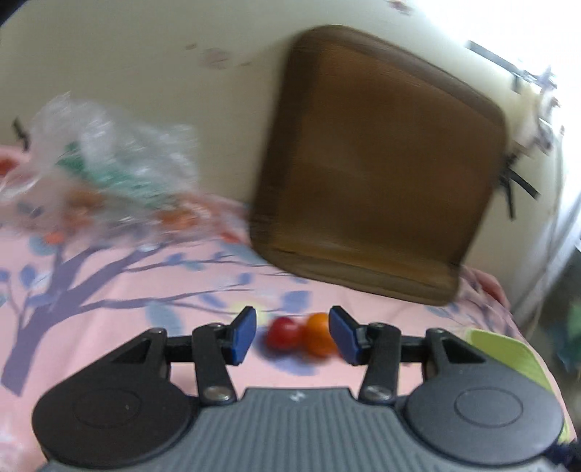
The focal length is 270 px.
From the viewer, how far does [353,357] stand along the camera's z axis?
0.100 meters

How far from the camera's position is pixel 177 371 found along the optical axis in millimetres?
161

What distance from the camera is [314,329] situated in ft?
0.703

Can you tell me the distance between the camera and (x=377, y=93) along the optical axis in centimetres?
29.2

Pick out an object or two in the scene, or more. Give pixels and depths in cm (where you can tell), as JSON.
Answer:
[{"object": "small red fruit", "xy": [282, 332], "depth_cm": 20.7}, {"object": "small orange fruit", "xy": [319, 335], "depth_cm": 21.2}, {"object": "crumpled clear plastic bag", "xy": [108, 163]}, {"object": "pink tree-print sheet", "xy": [108, 291], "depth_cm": 18.7}, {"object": "brown cushion", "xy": [381, 160], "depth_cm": 34.0}]

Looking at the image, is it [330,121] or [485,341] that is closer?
[485,341]

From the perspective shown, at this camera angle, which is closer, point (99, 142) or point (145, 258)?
point (99, 142)

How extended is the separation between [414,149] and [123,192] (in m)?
0.364

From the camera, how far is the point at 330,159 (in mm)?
339

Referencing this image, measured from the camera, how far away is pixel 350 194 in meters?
0.364

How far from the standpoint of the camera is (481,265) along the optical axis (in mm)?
481

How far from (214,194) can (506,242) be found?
587 mm

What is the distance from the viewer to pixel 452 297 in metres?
0.413

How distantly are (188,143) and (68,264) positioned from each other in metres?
0.203

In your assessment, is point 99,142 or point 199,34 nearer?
point 99,142

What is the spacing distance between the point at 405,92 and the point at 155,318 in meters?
0.378

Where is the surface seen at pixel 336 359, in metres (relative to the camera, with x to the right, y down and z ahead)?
(0.035, 0.098, 0.226)

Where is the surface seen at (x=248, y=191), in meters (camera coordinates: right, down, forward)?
(-0.068, -0.080, 0.366)
